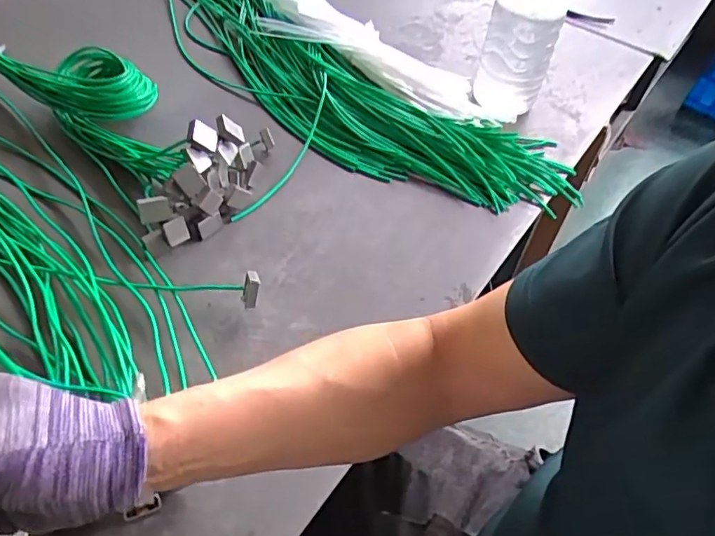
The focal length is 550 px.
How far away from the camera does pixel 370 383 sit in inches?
13.70

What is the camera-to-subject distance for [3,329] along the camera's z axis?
0.567 metres

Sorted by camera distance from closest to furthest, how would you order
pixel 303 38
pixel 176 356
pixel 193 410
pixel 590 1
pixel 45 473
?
pixel 45 473
pixel 193 410
pixel 176 356
pixel 303 38
pixel 590 1

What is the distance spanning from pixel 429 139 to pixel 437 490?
46.1 cm

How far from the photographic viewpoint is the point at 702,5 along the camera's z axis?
1088 millimetres

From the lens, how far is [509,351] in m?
0.329

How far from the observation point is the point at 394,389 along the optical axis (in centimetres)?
35.3

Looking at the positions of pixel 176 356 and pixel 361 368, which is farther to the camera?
pixel 176 356

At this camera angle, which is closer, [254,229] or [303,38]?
[254,229]

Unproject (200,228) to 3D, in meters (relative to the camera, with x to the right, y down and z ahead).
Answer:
(-0.190, -0.048, 0.666)

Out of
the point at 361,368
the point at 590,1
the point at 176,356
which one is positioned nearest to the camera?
the point at 361,368

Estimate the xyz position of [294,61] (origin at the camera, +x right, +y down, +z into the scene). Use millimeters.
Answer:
(-98, -323, 859)

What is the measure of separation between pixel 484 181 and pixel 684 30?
24.09 inches

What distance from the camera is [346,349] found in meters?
0.358

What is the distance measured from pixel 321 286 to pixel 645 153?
174.6 centimetres

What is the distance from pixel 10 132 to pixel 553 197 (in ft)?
2.460

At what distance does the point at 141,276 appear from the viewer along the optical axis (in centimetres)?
59.4

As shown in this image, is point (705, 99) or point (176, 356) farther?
point (705, 99)

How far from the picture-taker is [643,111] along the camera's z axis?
1937 millimetres

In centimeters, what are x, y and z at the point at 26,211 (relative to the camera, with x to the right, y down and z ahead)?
(-38.8, -6.6, 64.8)

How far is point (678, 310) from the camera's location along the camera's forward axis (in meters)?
0.232

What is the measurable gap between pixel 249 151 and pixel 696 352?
1.929 ft

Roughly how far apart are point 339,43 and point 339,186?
276 millimetres
